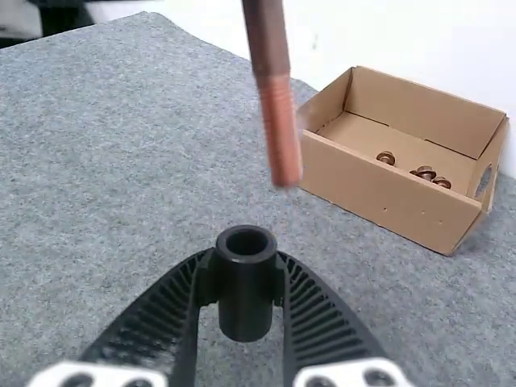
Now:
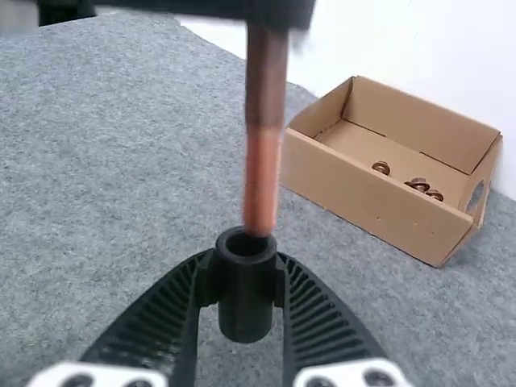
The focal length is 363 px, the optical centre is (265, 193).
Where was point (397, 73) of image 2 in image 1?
[398, 61]
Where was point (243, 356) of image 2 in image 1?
[255, 355]
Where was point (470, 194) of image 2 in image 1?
[478, 179]
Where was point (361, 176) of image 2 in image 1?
[365, 167]
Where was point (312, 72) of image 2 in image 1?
[311, 65]
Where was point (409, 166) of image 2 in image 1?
[414, 155]
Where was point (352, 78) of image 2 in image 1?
[352, 69]
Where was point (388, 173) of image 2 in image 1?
[393, 163]
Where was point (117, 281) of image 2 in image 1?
[127, 286]
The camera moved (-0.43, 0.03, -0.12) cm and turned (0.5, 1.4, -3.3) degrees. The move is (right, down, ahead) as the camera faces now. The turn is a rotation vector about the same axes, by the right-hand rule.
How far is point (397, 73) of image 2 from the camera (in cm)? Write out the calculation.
Same point in image 1: (398, 61)
Lens distortion: small
With the camera's turn undone = (398, 61) rotated by (-0.5, -1.4, 3.3) degrees = (395, 73)
Shift in x = 395 - 397 = -2 px, too small to triangulate
Depth by eye ≈ 47.3 cm
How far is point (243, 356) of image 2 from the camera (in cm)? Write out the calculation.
Same point in image 1: (255, 355)
Lens distortion: small
With the camera's turn undone = (255, 355) rotated by (-0.5, -1.4, 3.3) degrees = (237, 358)
Shift in x = 237 - 243 = -6 px, too small to triangulate
Depth by eye ≈ 25.8 cm
